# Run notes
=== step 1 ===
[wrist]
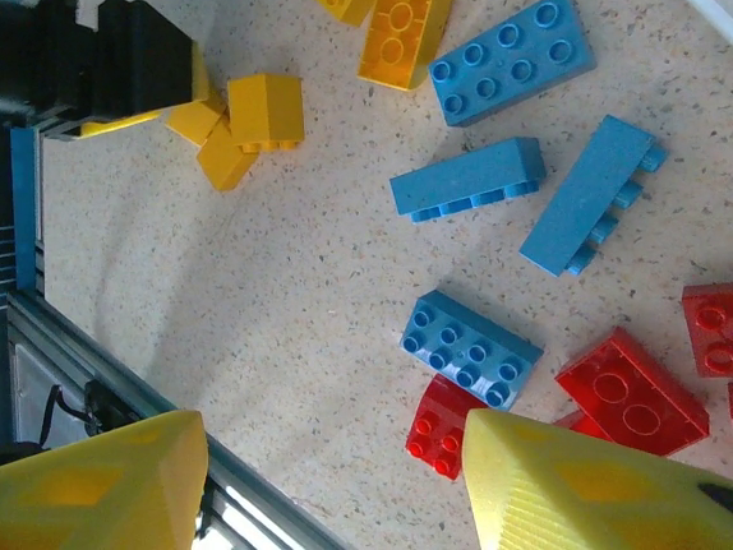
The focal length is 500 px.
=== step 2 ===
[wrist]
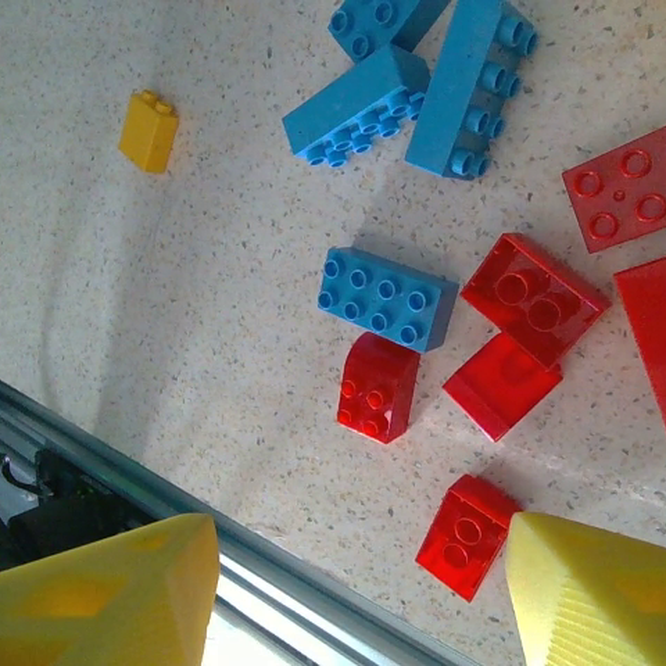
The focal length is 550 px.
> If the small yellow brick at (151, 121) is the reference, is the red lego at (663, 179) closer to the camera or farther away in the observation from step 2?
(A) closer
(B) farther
A
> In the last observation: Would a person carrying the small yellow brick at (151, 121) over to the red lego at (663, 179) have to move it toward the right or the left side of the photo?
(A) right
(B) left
A
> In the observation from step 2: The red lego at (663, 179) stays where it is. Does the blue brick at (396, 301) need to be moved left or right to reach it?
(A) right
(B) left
A
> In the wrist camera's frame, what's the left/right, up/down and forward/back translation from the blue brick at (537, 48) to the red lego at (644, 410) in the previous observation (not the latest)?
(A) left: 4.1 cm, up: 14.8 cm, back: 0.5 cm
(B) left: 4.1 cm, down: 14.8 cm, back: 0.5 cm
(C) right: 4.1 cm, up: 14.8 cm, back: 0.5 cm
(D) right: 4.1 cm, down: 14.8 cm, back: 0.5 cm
D
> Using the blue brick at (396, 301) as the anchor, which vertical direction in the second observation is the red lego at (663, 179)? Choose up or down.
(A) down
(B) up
B
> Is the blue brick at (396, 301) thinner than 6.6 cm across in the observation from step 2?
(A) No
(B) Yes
B
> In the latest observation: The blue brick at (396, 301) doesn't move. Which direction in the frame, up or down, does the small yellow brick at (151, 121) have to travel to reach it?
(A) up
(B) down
B
